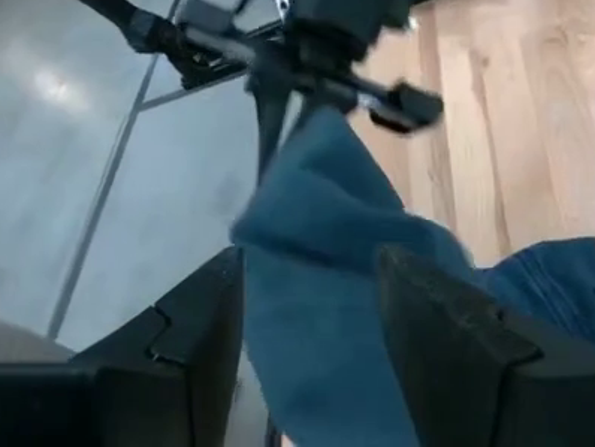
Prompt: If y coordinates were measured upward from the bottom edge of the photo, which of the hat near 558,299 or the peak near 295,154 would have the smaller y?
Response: the hat

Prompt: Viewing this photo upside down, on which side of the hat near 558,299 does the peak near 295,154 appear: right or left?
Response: right

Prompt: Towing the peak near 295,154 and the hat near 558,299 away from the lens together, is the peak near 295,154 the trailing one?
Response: yes

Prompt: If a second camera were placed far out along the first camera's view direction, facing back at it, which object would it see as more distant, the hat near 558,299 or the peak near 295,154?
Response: the peak

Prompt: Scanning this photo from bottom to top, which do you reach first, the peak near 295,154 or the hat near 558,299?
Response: the hat

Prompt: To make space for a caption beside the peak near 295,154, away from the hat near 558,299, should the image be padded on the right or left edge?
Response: left

